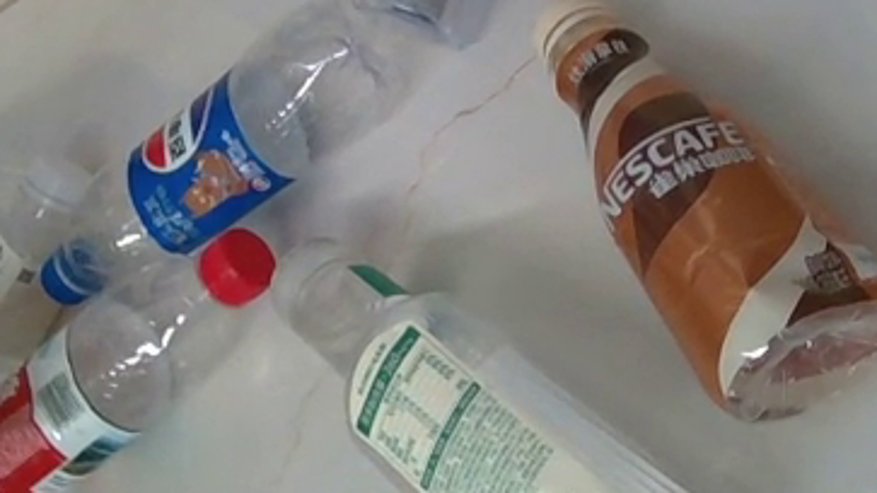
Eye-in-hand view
In this image, is the brown Nescafe bottle narrower than 90 mm? Return JSON. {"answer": true}
how long the brown Nescafe bottle in real life
In millimetres, please. Return JSON. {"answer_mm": 158}
